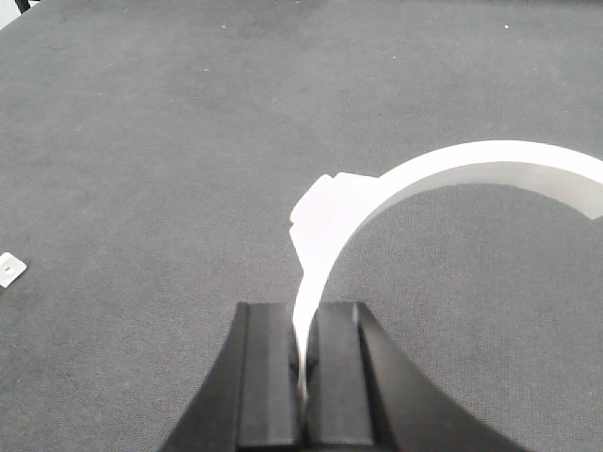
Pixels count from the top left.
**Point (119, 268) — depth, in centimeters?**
41.9 centimeters

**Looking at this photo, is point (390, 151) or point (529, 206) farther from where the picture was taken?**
point (390, 151)

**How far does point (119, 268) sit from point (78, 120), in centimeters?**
25.9 centimeters

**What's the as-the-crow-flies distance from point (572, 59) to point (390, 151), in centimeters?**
29.1 centimeters

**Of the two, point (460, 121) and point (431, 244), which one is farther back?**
point (460, 121)

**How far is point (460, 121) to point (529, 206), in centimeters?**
13.9 centimeters

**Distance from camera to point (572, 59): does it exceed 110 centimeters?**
no

